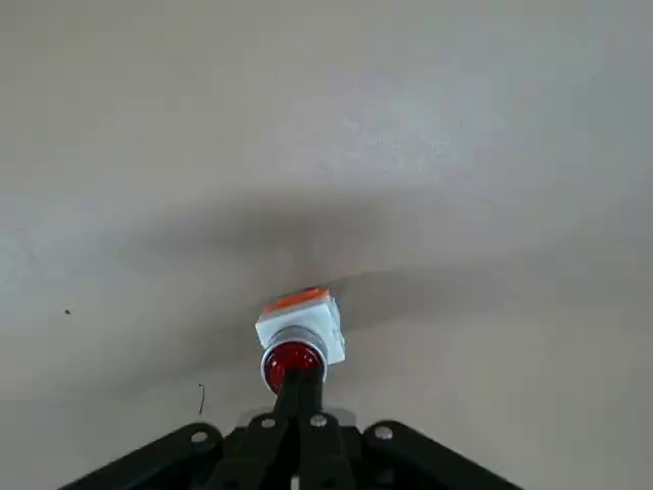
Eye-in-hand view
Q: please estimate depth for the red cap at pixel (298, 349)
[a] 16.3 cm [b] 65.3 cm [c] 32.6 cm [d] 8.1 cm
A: a
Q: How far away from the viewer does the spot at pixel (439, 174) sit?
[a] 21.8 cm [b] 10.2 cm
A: a
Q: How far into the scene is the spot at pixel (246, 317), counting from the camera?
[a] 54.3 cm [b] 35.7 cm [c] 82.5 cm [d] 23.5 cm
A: d
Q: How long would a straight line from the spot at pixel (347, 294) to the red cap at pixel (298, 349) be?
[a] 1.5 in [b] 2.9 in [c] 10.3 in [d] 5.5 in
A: b
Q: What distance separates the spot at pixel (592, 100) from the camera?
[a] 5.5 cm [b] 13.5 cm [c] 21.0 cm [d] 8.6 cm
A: c
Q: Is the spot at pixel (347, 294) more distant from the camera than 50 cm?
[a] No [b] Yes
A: a
